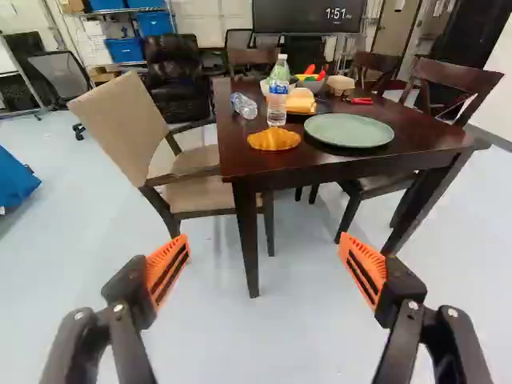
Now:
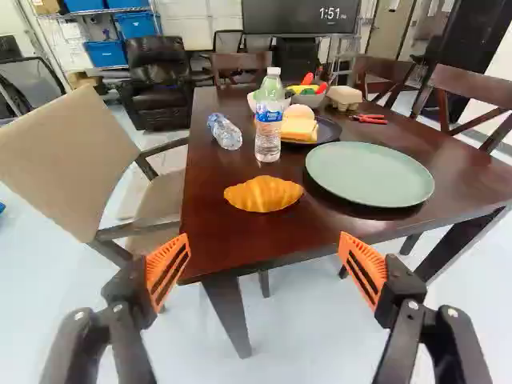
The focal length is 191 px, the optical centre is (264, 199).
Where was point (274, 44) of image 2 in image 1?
[281, 42]
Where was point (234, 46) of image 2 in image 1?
[244, 44]
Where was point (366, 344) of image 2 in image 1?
[355, 292]
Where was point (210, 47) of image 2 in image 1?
[222, 45]
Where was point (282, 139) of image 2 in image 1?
[287, 111]
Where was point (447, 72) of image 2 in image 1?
[428, 64]
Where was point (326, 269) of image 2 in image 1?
[324, 238]
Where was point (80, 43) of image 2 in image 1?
[101, 40]
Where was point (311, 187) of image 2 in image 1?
[307, 140]
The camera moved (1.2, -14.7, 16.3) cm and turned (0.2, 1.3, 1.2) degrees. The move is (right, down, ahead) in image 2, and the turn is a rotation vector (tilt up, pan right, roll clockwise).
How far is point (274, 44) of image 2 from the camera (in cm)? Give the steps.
Same point in image 1: (281, 42)
Lens distortion: small
With the camera's turn undone = (281, 42) rotated by (-0.2, -1.3, -1.2) degrees = (273, 43)
Shift in x = 273 - 274 = -1 px, too small to triangulate
Depth by eye ~ 313.3 cm
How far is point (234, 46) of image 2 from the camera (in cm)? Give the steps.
Same point in image 1: (244, 44)
Lens distortion: small
With the camera's turn undone = (244, 44) rotated by (-0.2, -1.3, -1.2) degrees = (236, 45)
Shift in x = 236 - 234 = 2 px, too small to triangulate
Depth by eye ~ 251.5 cm
